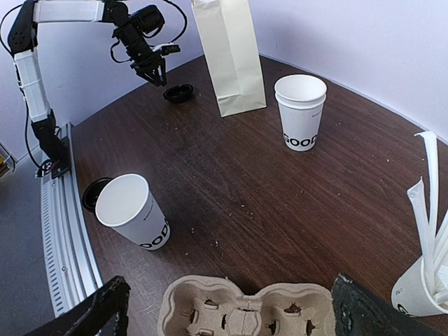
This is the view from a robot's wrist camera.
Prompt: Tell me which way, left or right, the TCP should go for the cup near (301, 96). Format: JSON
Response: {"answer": "right"}

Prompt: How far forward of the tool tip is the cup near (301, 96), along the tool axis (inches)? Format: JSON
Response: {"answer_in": 12.5}

